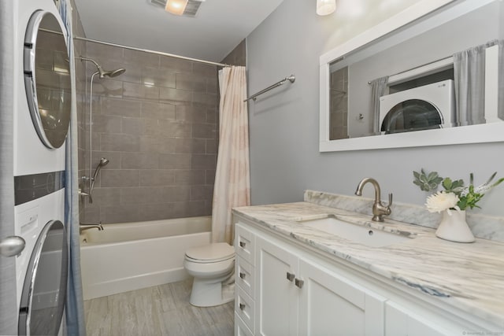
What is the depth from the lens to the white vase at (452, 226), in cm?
89.1
